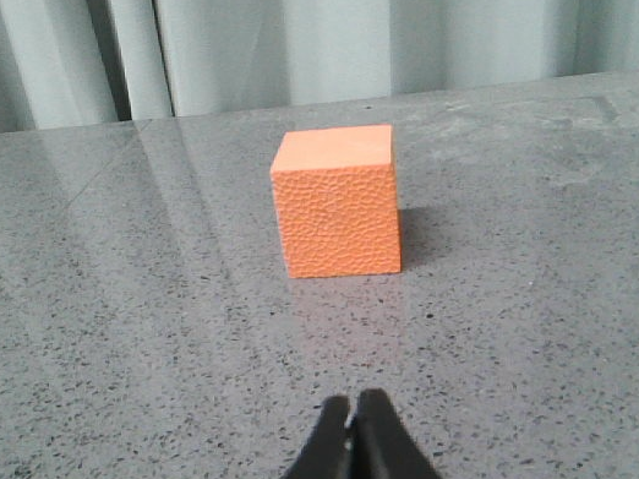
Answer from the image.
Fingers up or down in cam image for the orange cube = Up
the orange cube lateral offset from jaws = Left 1.5 cm
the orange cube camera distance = 28.2 cm
